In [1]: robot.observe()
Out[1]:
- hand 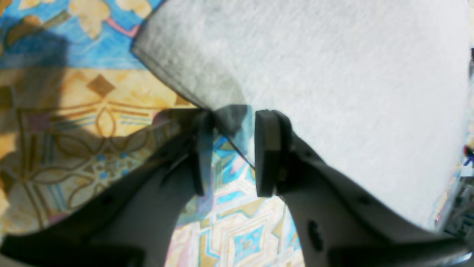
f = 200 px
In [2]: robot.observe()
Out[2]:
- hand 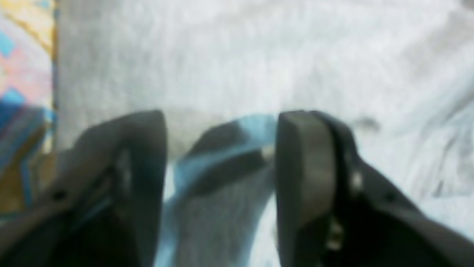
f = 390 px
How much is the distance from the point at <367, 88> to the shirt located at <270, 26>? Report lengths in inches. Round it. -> That's roughly 2 inches.
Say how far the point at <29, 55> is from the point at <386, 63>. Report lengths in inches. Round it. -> Around 5 inches, point to point.
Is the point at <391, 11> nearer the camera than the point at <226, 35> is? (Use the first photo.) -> no
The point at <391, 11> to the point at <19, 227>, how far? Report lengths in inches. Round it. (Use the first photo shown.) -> It's about 11 inches.
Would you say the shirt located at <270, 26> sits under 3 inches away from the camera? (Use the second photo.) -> no
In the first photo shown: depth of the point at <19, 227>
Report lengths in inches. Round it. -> I'd say 3 inches.
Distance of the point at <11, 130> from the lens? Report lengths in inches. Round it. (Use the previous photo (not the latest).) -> I'd say 3 inches.
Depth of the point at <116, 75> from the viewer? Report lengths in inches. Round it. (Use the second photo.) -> Estimated at 5 inches.
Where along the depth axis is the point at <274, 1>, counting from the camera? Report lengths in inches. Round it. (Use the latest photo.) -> Estimated at 6 inches.
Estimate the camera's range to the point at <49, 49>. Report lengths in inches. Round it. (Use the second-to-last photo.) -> It's about 3 inches away.
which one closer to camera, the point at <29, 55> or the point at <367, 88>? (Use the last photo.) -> The point at <29, 55>, it seems.
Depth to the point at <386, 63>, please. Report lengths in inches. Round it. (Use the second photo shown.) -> Maybe 7 inches.
